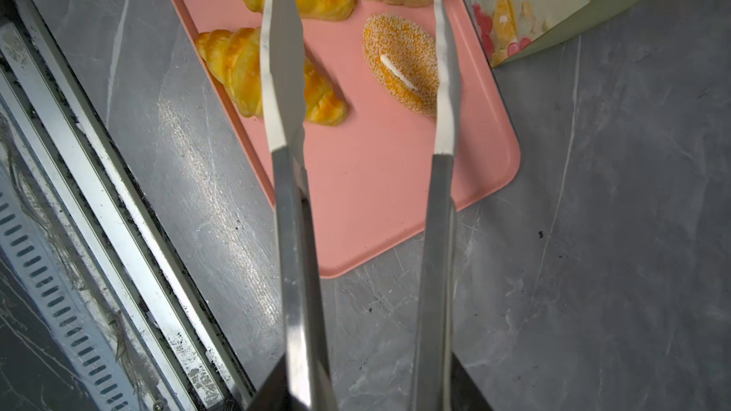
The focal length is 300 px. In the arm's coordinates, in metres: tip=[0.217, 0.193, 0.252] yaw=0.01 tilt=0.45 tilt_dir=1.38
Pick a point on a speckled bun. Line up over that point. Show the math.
Speckled bun: at (401, 60)
Where the gripper would land: (340, 234)
Error right in the image ≈ 0.055 m
Error up in the image ≈ 0.158 m
Image right, in the arm's axes = (cos(yaw), sin(yaw)) = (cos(0.01), sin(0.01)) = (1.000, 0.010)
Image up, in the arm's axes = (-sin(yaw), cos(yaw)) = (-0.010, 1.000)
Move = error right · image right + error up · image up = 0.055 · (1.000, 0.010) + 0.158 · (-0.010, 1.000) = (0.053, 0.159) m
New position = tip + move = (0.217, 0.193) + (0.053, 0.159) = (0.270, 0.352) m
Length of the move = √(0.053² + 0.159²) = 0.168 m
Already lined up (within 0.02 m)? 0.168 ≥ 0.02, so no
